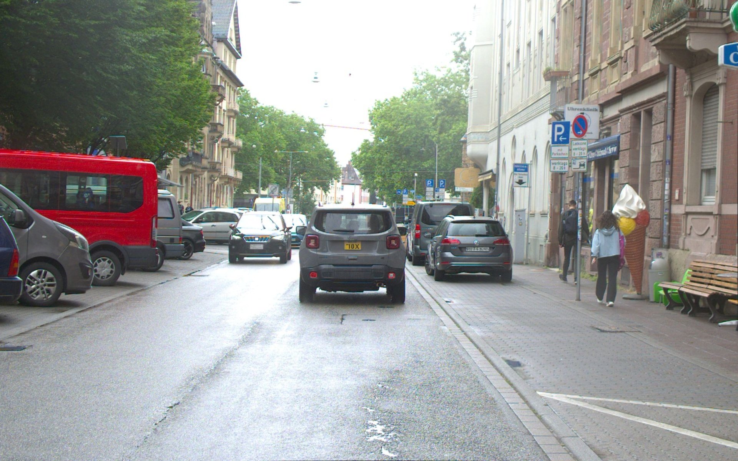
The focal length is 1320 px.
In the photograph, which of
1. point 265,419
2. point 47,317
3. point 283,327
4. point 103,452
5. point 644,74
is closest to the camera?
point 103,452

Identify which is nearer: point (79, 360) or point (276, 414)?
point (276, 414)

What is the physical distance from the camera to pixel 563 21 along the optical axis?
132 ft

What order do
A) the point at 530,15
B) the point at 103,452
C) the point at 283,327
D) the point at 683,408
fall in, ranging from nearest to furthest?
1. the point at 103,452
2. the point at 683,408
3. the point at 283,327
4. the point at 530,15

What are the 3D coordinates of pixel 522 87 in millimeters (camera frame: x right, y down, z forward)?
(5907, -5237, 49923)

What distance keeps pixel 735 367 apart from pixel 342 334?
499 cm

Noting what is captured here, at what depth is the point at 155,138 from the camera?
54.2 m

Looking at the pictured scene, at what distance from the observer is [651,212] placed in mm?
23306

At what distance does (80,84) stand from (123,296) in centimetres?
1708

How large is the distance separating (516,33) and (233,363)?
136ft

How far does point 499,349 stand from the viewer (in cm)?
1459

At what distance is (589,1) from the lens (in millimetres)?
34285

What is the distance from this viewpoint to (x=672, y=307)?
69.2 feet

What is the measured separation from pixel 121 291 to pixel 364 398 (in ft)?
44.0

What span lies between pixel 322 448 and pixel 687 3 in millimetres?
14339

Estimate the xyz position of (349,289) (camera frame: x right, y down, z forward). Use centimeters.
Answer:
(-28, 106, 2183)

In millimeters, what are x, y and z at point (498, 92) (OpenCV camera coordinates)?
(5795, -5827, 57979)

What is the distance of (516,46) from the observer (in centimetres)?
5295

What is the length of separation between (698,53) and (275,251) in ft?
61.5

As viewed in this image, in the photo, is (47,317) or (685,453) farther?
(47,317)

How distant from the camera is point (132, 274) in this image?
25462mm

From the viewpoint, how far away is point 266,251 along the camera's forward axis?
38728 mm
